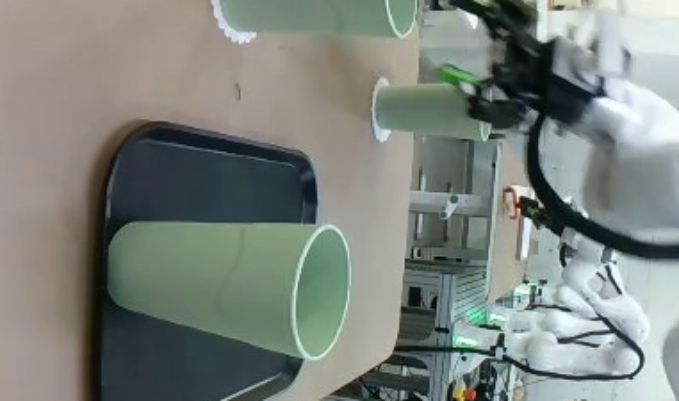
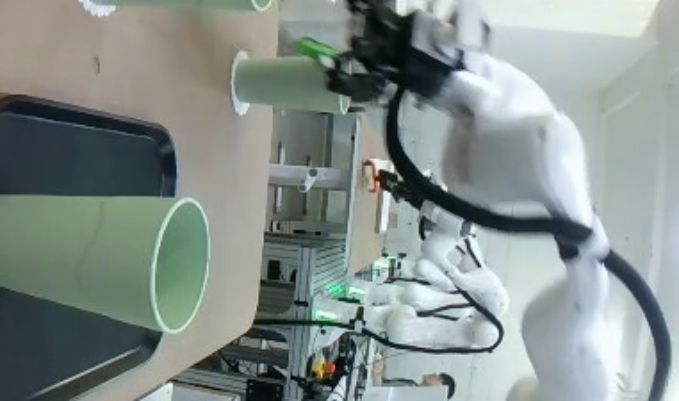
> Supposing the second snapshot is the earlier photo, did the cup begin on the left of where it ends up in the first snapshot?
yes
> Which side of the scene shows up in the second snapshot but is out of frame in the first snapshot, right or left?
right
